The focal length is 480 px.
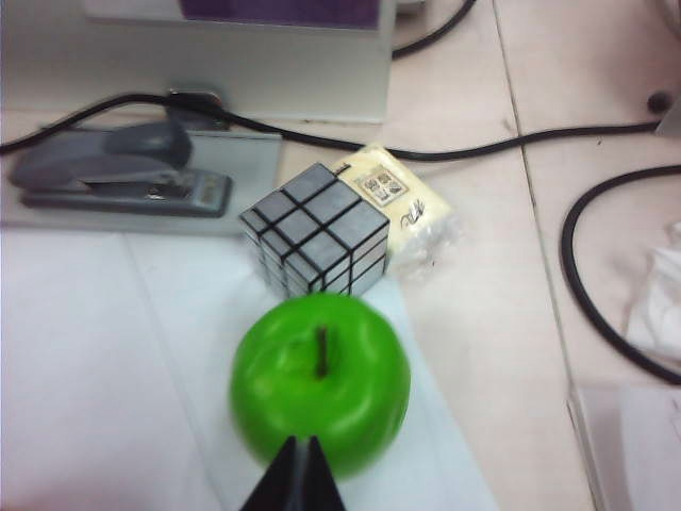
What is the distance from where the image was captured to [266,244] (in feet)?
0.807

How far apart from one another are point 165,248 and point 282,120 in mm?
134

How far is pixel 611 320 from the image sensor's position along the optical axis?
11.24 inches

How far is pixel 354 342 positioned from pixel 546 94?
298mm

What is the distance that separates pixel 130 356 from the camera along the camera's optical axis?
270 mm

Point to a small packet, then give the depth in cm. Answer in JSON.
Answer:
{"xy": [410, 213], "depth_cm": 28.8}

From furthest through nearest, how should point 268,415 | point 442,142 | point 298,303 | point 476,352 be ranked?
point 442,142 > point 476,352 > point 298,303 > point 268,415

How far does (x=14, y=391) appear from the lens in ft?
0.847

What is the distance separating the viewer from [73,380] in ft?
0.859

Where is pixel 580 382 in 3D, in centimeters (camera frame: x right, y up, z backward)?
(12.7, -7.0, -26.5)

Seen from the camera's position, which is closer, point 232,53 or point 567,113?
point 232,53

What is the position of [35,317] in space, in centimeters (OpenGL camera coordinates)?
(-18.0, -3.7, -28.2)

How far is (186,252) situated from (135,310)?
0.046 meters

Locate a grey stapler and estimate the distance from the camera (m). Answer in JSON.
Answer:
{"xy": [122, 171], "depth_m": 0.293}

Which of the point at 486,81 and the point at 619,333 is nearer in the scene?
the point at 619,333

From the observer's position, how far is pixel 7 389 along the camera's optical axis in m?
0.259

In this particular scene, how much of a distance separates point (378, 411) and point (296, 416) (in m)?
0.032

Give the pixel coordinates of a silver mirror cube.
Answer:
(316,226)

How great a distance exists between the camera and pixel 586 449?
0.246 m

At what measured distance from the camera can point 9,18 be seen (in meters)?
0.309
